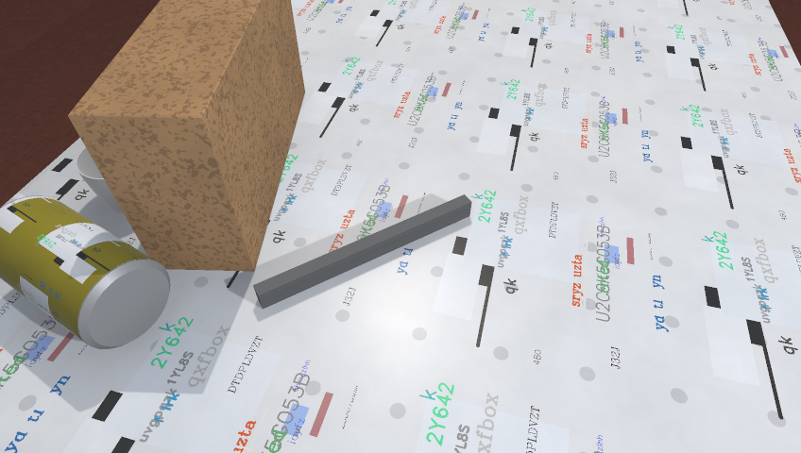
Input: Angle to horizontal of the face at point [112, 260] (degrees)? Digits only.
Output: 17
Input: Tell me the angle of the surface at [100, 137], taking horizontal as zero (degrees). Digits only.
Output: 90
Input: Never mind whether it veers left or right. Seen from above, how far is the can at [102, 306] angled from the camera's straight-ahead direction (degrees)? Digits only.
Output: 58
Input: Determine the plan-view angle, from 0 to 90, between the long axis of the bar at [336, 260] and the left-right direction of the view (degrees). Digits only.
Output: 31
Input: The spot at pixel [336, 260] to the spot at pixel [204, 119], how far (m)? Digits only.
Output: 0.142
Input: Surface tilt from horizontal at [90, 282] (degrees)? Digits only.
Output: 17
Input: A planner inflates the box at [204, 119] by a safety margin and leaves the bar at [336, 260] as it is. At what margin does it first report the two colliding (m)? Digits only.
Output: 0.025
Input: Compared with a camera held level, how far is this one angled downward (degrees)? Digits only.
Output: 47
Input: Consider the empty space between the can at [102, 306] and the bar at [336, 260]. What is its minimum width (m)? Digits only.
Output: 0.057
